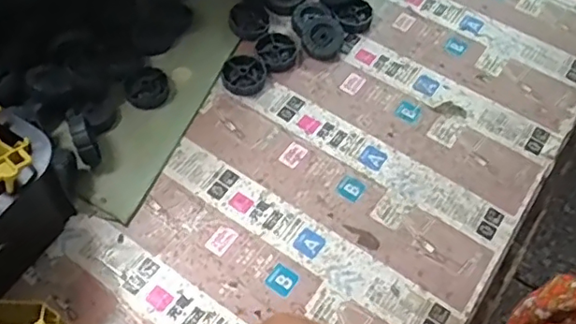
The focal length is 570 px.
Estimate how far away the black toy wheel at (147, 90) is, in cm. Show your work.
Endpoints: (124, 88), (170, 88)
Physical size ≈ 4.0 cm
Apparent size = 170 − 124 = 46 px
Depth = focal length × physical size ÷ apparent size = 570 × 4.0 ÷ 46 = 49.6 cm
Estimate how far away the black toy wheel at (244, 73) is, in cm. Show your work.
Endpoints: (221, 75), (267, 75)
Physical size ≈ 4.1 cm
Apparent size = 267 − 221 = 46 px
Depth = focal length × physical size ÷ apparent size = 570 × 4.1 ÷ 46 = 50.8 cm
